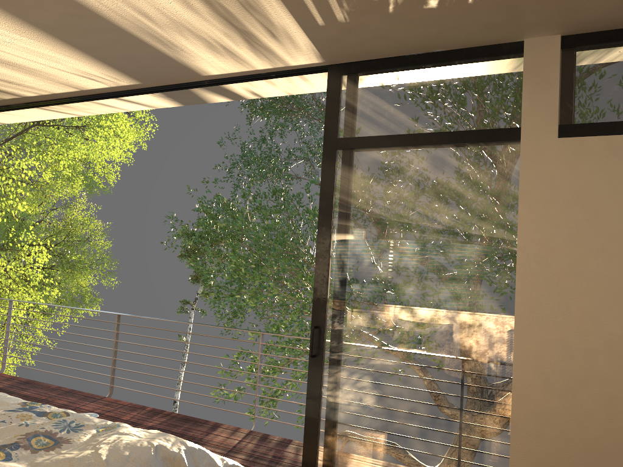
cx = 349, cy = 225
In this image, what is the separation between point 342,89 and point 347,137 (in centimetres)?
29

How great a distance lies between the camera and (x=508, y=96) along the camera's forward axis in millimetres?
2623

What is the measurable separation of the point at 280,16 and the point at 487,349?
69.4 inches

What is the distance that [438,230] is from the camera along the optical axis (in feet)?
8.88

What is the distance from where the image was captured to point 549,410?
2.37 metres

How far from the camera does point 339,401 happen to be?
285 cm

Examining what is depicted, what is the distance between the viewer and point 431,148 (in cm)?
277

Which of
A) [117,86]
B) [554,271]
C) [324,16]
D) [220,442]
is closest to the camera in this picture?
[324,16]

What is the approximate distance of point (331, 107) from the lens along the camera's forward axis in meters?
3.05

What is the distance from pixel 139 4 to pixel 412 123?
4.61ft

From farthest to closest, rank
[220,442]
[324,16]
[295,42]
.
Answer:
[220,442] → [295,42] → [324,16]

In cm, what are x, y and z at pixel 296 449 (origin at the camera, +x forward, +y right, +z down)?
(388, -38, 161)

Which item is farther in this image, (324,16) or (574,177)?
(574,177)

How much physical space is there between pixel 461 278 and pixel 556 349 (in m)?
0.53

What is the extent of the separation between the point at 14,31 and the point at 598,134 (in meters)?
2.68

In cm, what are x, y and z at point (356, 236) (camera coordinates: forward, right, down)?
(291, 4, 6)

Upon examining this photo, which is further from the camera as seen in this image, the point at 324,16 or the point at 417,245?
the point at 417,245

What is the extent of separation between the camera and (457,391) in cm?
259

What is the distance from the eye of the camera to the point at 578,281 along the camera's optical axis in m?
2.37

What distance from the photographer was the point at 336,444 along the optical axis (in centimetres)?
283

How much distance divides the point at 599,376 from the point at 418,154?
1336mm

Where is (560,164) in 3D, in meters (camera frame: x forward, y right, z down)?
(2.45, 0.96, -0.28)

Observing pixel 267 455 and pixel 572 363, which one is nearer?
pixel 572 363
